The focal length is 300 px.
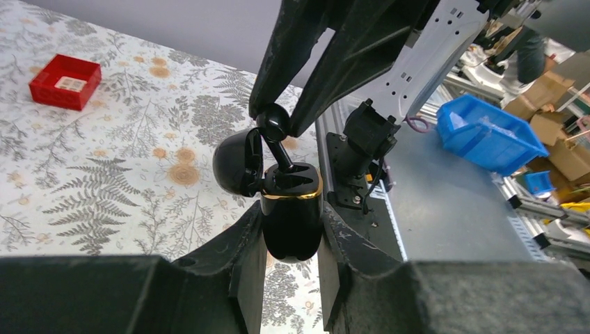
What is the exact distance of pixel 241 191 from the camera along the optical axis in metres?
0.121

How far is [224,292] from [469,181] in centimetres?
81.7

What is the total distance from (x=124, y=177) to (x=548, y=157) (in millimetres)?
3726

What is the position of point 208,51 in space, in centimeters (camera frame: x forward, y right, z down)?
(73.4, -21.7, -29.3)

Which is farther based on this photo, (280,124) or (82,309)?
(280,124)

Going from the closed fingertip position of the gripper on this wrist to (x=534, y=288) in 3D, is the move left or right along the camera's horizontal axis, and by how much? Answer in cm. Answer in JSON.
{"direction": "right", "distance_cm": 2.8}

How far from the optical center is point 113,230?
365 millimetres

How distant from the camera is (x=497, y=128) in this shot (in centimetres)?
73.5

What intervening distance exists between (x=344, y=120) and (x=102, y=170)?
514 millimetres

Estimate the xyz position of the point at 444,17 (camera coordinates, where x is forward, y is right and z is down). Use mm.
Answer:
(423, 212, -219)

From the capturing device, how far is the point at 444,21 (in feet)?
1.395

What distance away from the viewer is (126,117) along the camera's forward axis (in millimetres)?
499

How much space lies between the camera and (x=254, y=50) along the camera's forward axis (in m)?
0.740

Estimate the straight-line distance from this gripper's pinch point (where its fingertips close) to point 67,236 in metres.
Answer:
0.332

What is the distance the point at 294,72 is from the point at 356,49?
0.032 metres

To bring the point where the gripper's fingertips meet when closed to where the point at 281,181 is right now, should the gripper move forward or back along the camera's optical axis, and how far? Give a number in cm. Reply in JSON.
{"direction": "back", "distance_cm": 4.3}

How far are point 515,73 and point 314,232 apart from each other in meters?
1.679

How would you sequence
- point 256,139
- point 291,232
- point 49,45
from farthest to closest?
point 49,45 > point 256,139 > point 291,232

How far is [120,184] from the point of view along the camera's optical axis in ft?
1.348

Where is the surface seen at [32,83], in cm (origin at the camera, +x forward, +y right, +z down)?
(43.5, -38.8, -12.8)

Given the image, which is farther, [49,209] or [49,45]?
[49,45]

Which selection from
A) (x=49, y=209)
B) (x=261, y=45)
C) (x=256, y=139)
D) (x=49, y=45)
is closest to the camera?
(x=256, y=139)

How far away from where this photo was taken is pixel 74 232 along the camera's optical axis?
13.72 inches

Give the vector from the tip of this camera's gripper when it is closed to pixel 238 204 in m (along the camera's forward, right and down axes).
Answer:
(0.308, -0.086, 0.034)

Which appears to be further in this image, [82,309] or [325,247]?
[325,247]

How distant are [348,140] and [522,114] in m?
3.062

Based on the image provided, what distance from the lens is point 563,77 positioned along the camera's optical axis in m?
2.897
